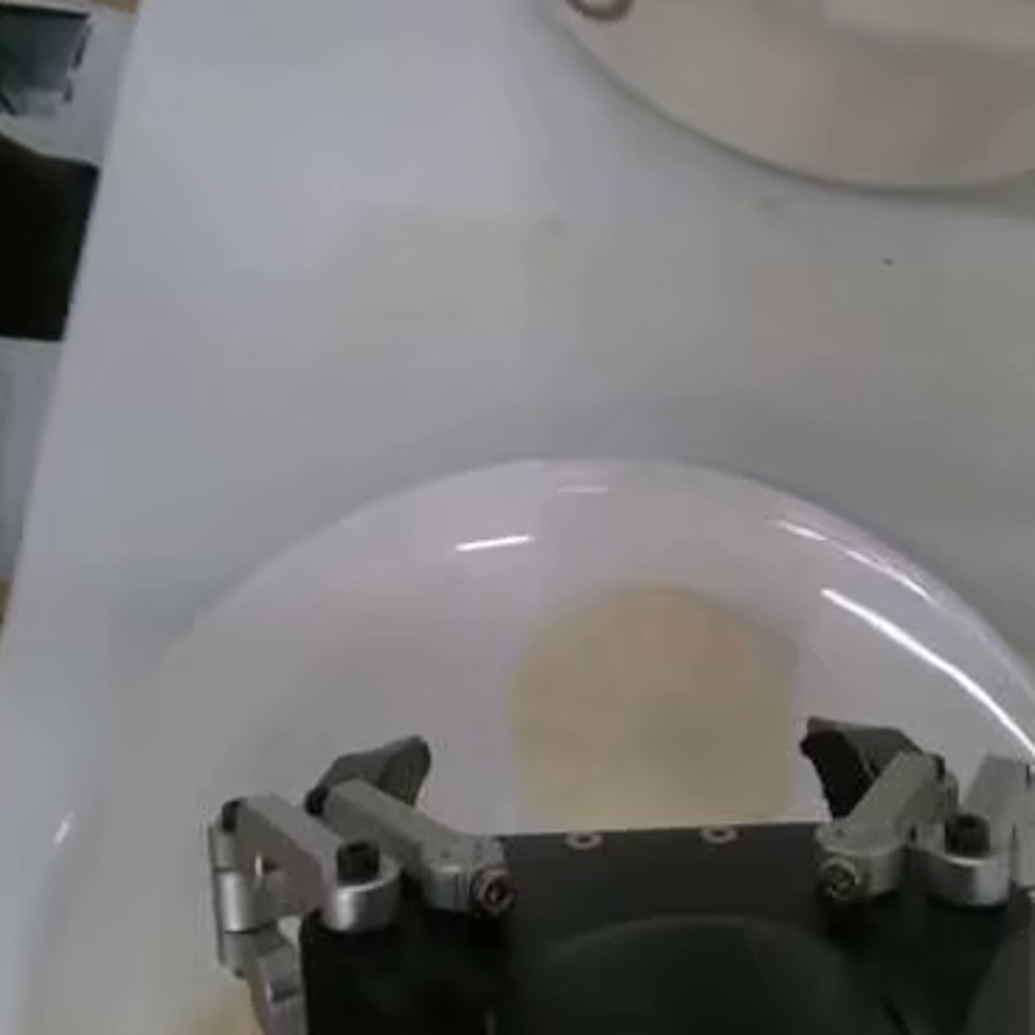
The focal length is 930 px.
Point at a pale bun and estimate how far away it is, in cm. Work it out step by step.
Position in the image: (648, 704)
Endpoints: (512, 714), (793, 700)
Size in the image = sqrt((793 - 512)^2 + (714 - 700)^2) = 281 px
Physical size ≈ 8.5 cm
Depth = focal length * physical size / size in the image = 930 * 8.5 / 281 = 28.1 cm
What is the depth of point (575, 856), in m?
0.157
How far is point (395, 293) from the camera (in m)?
0.312
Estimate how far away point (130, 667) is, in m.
0.289
